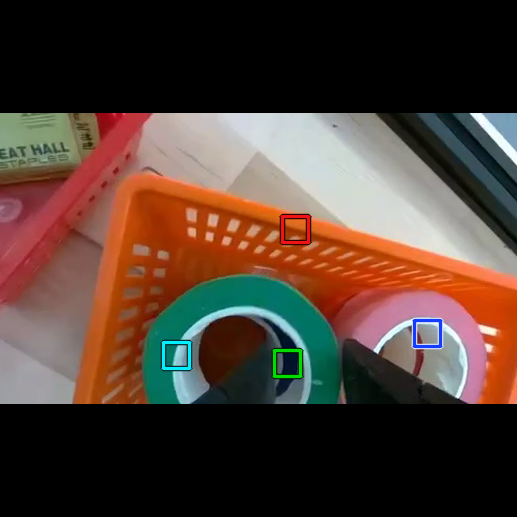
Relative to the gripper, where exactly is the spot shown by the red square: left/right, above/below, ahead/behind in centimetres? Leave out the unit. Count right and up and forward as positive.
-0.7, +3.9, +1.4
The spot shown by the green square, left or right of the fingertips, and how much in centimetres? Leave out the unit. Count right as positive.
-0.9
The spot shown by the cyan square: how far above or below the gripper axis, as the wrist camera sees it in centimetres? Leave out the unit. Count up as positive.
+0.6
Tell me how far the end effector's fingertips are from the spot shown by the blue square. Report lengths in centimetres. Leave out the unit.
5.2
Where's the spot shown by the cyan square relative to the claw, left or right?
left
